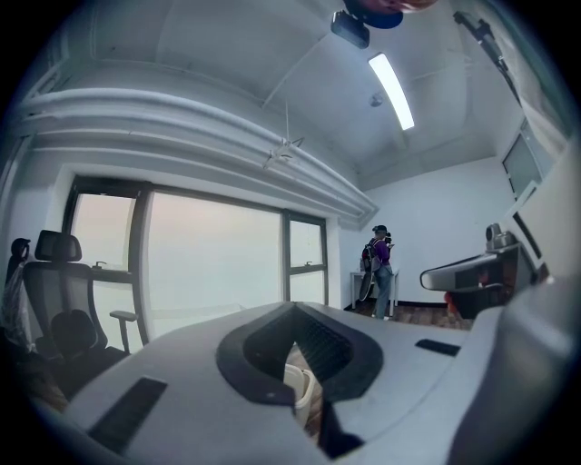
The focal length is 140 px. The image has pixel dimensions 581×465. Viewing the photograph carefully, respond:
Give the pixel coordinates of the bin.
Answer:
(303, 390)

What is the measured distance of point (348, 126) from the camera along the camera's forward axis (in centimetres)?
200.3

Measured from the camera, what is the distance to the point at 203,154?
41.80 inches

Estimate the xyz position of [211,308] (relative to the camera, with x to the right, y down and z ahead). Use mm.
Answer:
(-864, 812, 1235)

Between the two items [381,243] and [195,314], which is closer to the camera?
[195,314]

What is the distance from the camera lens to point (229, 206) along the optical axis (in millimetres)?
1539

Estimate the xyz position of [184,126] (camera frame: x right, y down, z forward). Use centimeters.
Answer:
(-77.9, -77.7, 69.0)

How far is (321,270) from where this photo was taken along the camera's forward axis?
237.0cm

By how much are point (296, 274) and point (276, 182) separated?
1.35m

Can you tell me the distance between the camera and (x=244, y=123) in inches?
31.25

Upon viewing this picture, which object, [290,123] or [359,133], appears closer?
[290,123]

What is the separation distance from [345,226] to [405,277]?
1585mm

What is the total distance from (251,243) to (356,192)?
168.1cm

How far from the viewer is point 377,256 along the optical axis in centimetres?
181.8

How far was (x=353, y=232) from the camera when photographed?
2.81 metres

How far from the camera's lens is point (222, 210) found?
1.49m

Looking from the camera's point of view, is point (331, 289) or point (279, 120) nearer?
point (279, 120)

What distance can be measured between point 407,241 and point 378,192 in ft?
4.08
